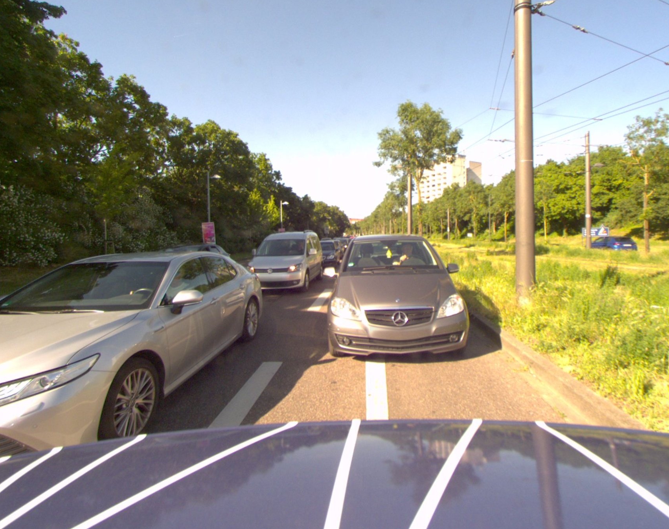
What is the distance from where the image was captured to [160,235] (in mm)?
26627

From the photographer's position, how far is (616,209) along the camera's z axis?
141ft

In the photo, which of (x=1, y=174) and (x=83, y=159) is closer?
(x=1, y=174)

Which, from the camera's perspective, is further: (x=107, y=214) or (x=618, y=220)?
(x=618, y=220)

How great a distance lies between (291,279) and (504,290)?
537cm

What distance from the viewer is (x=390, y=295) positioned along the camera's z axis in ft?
14.6

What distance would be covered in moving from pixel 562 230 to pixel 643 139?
3825cm

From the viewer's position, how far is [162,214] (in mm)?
27733

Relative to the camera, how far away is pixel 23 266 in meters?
15.7

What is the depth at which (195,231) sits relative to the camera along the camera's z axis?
29388mm

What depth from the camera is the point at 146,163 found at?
973 inches

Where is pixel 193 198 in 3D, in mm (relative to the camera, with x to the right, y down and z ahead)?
(-11882, -5641, 30990)

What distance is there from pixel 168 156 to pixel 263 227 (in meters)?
22.0

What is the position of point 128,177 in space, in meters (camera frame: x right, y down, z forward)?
(-11.13, -4.77, 20.00)

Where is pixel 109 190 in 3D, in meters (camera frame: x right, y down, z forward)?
(-11.60, -3.89, 19.17)

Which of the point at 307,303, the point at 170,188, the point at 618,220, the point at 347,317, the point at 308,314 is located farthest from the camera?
the point at 618,220

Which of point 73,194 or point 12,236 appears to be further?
point 73,194

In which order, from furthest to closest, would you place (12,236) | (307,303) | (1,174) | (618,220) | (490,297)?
(618,220) > (1,174) > (12,236) > (307,303) > (490,297)

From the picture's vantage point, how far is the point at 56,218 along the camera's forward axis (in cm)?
1780

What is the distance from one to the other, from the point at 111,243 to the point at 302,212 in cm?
4057

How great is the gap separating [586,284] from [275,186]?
52.2 metres

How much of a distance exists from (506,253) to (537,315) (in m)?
21.0

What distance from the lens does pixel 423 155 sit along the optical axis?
57.9ft
